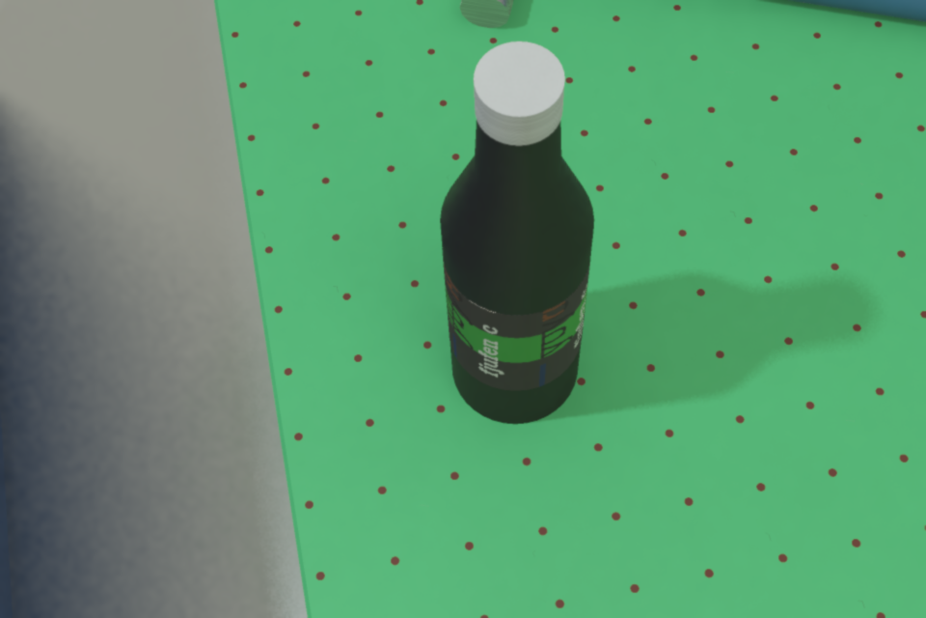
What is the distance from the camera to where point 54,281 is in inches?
55.52

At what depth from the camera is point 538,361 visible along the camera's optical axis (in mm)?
602

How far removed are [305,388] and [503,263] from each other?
177mm

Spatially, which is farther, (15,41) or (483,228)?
(15,41)

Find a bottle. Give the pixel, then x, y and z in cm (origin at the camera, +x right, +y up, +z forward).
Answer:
(516, 244), at (2.0, 2.4, 52.3)

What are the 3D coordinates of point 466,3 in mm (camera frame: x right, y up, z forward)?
(2, 161, 749)

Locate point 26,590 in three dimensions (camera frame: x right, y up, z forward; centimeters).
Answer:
(-39.1, -25.2, 127.1)

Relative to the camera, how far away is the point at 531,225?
517mm

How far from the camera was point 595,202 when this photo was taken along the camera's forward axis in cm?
71.4

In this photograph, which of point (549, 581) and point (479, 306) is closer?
point (479, 306)

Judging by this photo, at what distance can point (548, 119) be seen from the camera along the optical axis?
1.538 ft

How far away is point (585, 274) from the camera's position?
1.857 feet

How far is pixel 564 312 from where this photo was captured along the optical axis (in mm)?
571

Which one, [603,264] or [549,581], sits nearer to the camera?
[549,581]

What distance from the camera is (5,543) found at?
1.282 m

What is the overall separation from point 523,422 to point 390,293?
0.094 meters

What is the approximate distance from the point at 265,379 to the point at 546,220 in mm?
873

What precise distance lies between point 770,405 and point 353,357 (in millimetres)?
197
